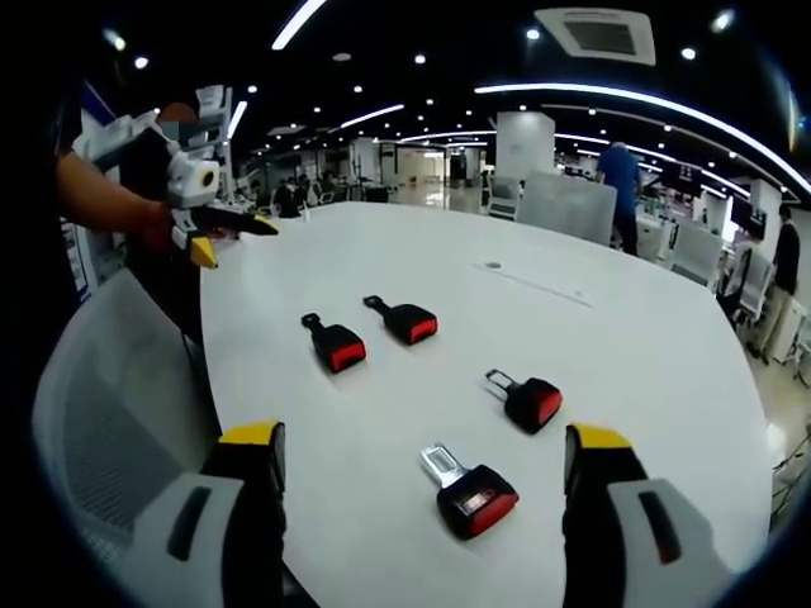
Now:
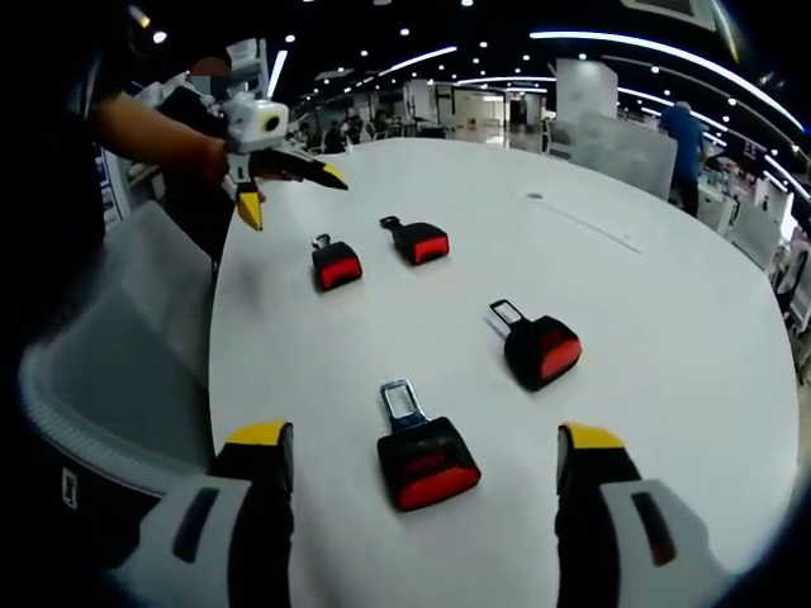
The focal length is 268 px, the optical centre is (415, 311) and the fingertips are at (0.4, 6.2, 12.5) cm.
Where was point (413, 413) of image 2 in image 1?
[455, 467]
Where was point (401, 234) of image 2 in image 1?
[389, 316]
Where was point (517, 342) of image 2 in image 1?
[514, 401]
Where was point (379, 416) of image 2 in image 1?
[423, 474]
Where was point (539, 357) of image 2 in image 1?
[535, 409]
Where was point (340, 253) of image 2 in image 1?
[343, 338]
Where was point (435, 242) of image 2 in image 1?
[426, 324]
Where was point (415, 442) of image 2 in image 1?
[466, 486]
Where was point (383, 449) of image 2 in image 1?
[441, 497]
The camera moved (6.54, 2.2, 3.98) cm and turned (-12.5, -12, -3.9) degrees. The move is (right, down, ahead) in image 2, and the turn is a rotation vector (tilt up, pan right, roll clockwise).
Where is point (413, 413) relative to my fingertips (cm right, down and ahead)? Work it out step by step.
Same point in image 1: (455, 467)
Lens distortion: large, but it mostly cancels out here
Corrected for the turn = (455, 467) rotated by (12.5, 12, 3.9) degrees = (500, 406)
Parallax in x = 500 − 413 = 87 px
Pixels from centre = 500 − 415 = 85 px
Depth = (focal length × move right − pixels from centre × move ahead) / parallax = (268 × 6.54 − 85 × 3.98) / 87 = (1752.72 − 338.3) / 87 = 1414.42 / 87 = 16.3 cm
Right of the camera ≈ -0.1 cm
Down from the camera ≈ 6.5 cm
From the fingertips = (right, down, depth) − fingertips = (-0.1, 6.5, 16.3) − (0.4, 6.2, 12.5) = (-0.5, 0.3, 3.8) cm
Between the fingers? no
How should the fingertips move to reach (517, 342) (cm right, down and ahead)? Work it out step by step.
Same point in image 1: (514, 401)
Lens distortion: too large to triangulate
Depth ≈ 18.4 cm
Right of the camera ≈ 7.4 cm
Down from the camera ≈ 2.3 cm
From the fingertips = (right, down, depth) − fingertips = (7.4, 2.3, 18.4) − (0.4, 6.2, 12.5) = (7.0, -3.9, 5.9) cm
Between the fingers? no
